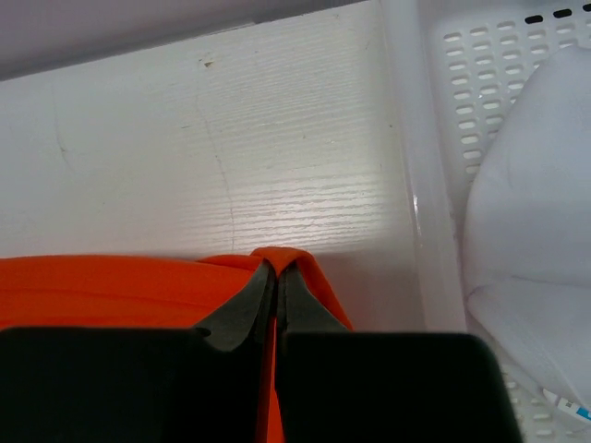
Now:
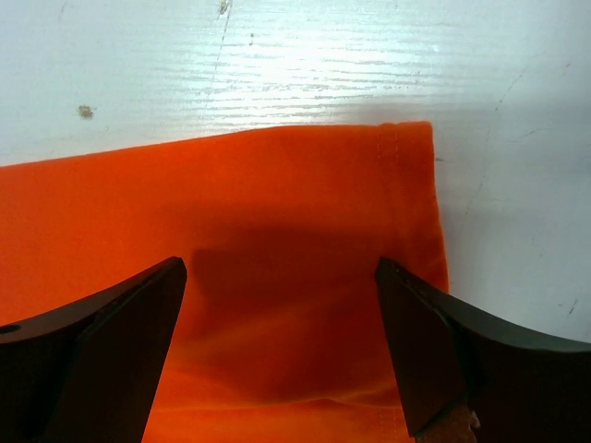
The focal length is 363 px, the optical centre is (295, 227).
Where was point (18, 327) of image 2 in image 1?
on the gripper
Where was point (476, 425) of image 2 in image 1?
on the gripper
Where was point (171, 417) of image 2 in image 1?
out of view
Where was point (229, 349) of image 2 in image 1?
out of view
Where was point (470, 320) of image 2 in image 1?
on the gripper
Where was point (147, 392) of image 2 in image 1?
on the gripper
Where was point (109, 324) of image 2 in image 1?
on the gripper
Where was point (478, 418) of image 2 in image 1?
on the gripper
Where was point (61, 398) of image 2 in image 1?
on the gripper
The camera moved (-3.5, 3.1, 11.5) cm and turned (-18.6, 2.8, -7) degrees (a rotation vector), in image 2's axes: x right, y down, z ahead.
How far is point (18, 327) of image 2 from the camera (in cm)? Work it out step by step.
Match in image 1: it moves with the camera, so can't triangulate
Depth: about 7.7 cm
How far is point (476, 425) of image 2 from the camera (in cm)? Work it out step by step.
Match in image 1: it moves with the camera, so can't triangulate
Depth: about 7.2 cm
